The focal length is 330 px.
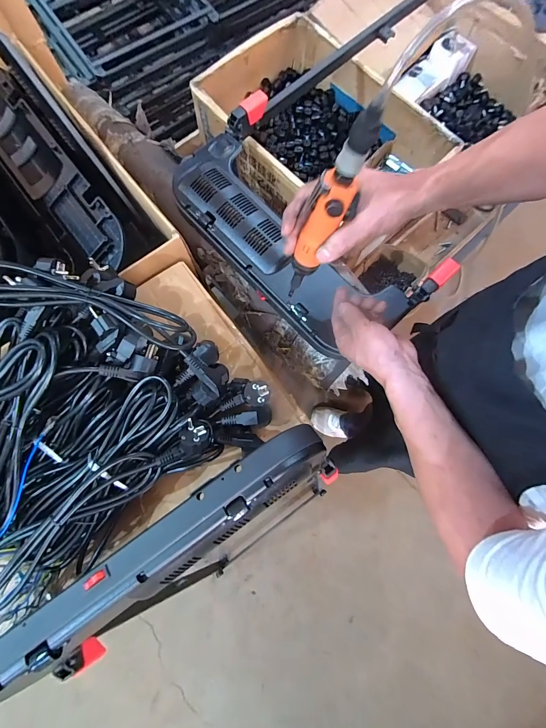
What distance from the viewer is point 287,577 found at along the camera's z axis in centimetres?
131.3

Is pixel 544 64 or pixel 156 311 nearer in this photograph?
pixel 156 311

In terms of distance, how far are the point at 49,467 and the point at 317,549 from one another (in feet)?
3.975

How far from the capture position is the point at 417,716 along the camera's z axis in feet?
4.181

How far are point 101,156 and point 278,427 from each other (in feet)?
1.802

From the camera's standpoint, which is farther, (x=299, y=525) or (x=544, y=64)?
(x=299, y=525)

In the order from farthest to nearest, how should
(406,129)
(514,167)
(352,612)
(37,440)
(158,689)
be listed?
(352,612) > (158,689) > (406,129) > (37,440) > (514,167)

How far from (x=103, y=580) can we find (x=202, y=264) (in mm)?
519

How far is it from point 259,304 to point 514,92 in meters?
0.925

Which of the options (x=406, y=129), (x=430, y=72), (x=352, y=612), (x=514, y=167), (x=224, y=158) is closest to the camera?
(x=514, y=167)

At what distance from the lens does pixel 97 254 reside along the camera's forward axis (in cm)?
54.0

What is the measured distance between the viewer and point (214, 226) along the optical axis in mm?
577

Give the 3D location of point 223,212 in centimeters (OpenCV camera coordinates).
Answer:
(-8.8, -26.8, 57.8)

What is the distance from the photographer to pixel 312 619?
4.274ft

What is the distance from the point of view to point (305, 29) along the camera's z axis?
2.591ft

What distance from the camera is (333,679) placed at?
4.336 feet

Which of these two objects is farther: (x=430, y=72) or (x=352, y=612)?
(x=352, y=612)

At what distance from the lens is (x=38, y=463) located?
43.5 centimetres

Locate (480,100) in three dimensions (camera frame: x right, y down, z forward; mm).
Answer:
(565, -717, 892)

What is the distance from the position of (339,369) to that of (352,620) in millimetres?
1273

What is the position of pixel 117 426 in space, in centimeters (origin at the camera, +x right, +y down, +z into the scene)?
(-20.1, 8.0, 42.3)

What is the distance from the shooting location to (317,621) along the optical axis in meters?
1.303

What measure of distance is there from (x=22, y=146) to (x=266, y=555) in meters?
1.428
